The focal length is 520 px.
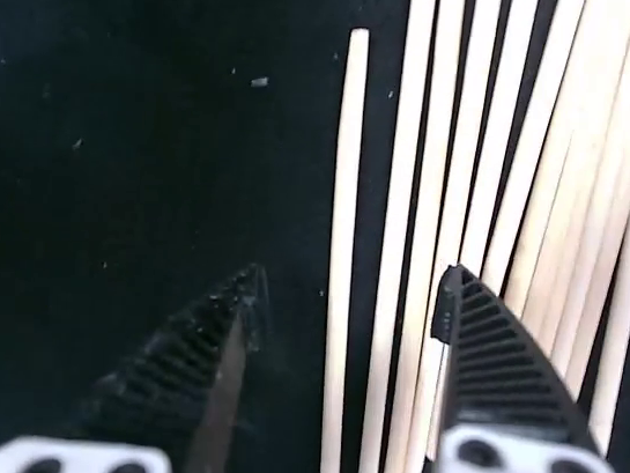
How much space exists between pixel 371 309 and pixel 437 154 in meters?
0.048

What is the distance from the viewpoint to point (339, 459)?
0.163 metres

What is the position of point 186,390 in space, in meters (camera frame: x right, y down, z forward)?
(-0.023, 0.027, 0.093)

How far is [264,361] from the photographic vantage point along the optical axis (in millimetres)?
155

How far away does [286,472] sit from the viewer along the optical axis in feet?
0.541

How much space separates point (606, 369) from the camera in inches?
6.10

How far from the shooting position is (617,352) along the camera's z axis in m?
0.154

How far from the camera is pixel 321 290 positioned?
0.494 feet

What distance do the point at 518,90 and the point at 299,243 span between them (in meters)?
0.072

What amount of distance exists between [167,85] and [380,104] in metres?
0.057

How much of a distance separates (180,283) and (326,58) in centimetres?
7.4

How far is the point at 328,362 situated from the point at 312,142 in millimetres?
65

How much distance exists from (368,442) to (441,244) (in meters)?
0.066

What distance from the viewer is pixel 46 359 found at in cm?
15.3

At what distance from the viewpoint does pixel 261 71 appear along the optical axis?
137mm

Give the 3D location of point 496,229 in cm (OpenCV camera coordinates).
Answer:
(5.1, -0.2, 14.5)

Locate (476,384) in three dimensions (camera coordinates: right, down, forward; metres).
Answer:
(0.029, 0.026, 0.093)

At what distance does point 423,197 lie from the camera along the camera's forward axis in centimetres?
14.4
